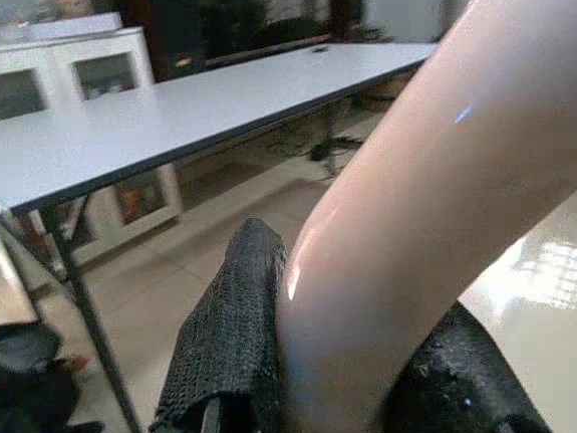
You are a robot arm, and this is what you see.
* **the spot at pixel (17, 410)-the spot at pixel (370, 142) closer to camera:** spot at pixel (370, 142)
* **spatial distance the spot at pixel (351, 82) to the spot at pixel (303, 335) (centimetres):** 104
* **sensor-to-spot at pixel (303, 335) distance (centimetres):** 6
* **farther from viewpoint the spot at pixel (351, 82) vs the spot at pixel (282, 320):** spot at pixel (351, 82)
